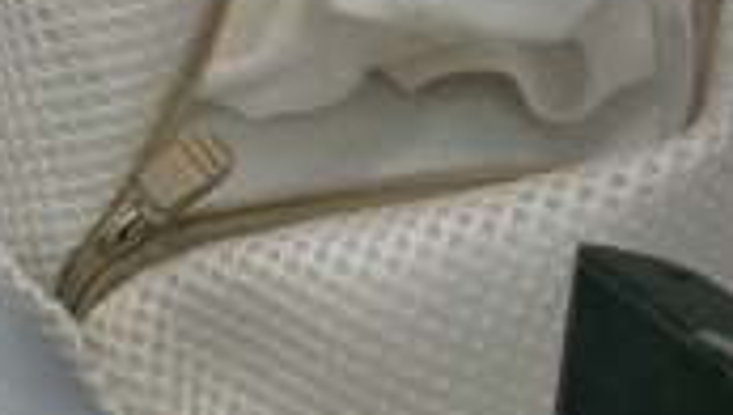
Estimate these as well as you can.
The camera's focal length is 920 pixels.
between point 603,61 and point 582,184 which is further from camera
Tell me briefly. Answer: Point 603,61 is the more distant one.
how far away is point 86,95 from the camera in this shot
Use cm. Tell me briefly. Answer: Its depth is about 15.2 cm.
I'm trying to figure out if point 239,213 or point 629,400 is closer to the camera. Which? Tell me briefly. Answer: Point 629,400, it seems.
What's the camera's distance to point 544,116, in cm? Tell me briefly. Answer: 21.5 cm.
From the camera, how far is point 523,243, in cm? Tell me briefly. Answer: Looks like 15.0 cm.
